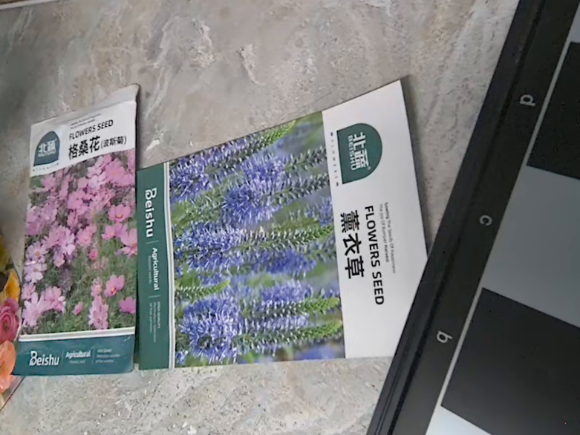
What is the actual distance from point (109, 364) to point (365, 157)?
0.19 meters

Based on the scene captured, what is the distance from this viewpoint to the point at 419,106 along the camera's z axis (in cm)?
22.7

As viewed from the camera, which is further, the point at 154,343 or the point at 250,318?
the point at 154,343

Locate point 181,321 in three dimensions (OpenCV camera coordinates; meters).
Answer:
(-0.060, 0.054, 0.276)

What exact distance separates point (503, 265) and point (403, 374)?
48 millimetres

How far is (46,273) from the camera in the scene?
340 mm

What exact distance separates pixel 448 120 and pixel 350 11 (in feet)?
0.25

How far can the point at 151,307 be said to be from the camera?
0.29 meters

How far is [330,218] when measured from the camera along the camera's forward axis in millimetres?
239

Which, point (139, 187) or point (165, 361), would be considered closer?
point (165, 361)

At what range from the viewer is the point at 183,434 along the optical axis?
266 millimetres

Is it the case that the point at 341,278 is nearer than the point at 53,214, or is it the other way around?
the point at 341,278

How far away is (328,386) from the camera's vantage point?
0.23 metres

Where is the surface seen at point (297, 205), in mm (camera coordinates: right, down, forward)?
(4, -5, 249)

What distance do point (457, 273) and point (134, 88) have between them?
9.31 inches

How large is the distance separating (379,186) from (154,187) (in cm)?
14.2

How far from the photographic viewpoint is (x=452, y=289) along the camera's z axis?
172mm

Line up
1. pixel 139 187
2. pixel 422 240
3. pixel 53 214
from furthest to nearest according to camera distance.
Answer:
pixel 53 214 → pixel 139 187 → pixel 422 240

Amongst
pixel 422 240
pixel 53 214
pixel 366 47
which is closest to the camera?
pixel 422 240

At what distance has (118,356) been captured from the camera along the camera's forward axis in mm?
294

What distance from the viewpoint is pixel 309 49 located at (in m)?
0.26

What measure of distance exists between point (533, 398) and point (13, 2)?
0.46 meters

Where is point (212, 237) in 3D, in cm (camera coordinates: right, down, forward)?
(-4.3, 1.0, 27.4)
